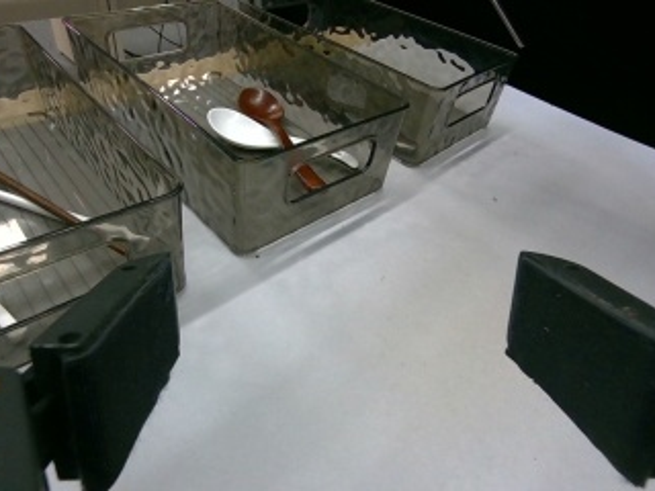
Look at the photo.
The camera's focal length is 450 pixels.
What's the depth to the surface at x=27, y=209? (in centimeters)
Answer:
29.2 centimeters.
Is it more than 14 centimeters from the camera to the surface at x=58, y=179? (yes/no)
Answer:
Yes.
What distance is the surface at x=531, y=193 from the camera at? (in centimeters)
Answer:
41.0 centimeters.
